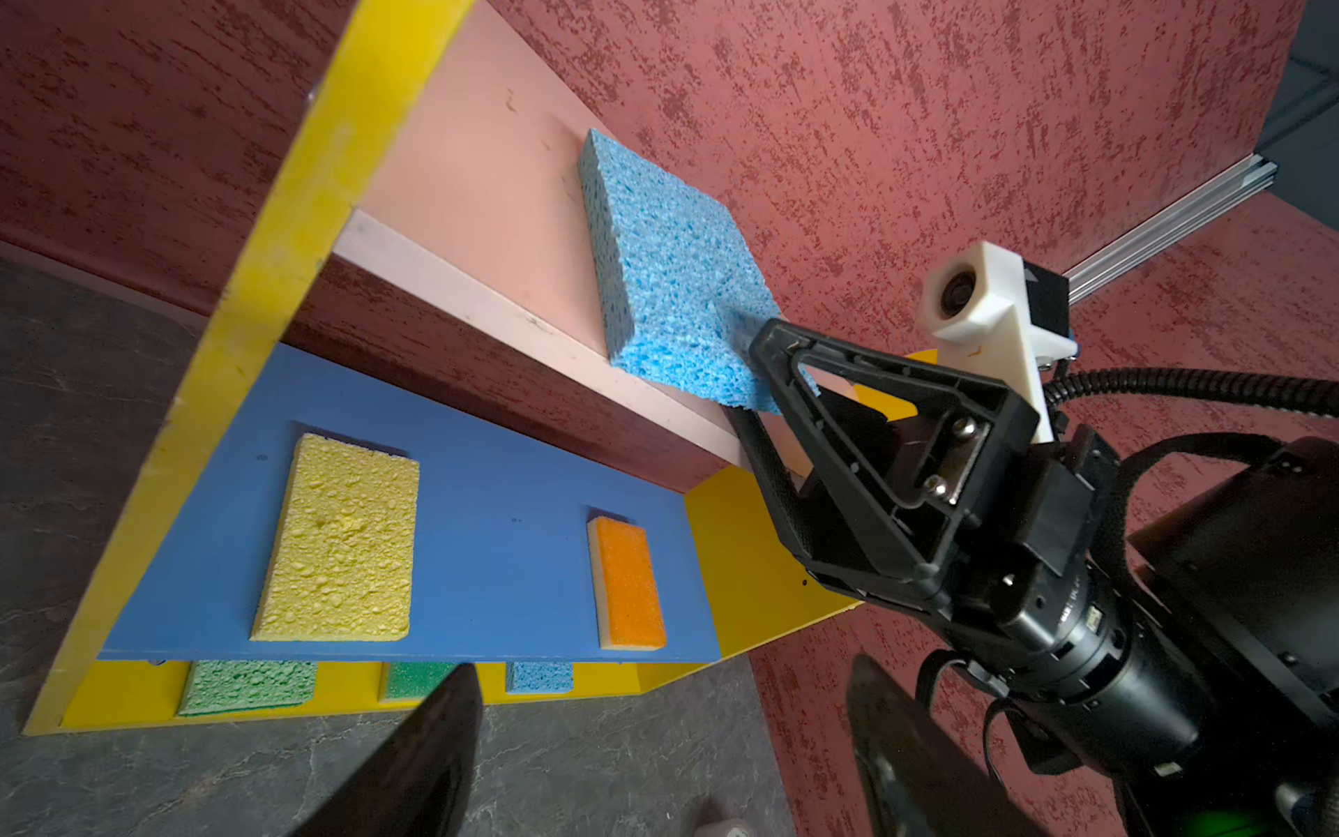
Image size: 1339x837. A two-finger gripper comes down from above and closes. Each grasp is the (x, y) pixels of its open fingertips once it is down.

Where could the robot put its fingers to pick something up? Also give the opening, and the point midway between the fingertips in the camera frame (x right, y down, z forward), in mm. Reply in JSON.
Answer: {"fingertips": [[259, 529], [417, 548]], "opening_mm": 90, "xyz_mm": [-207, 75, 306]}

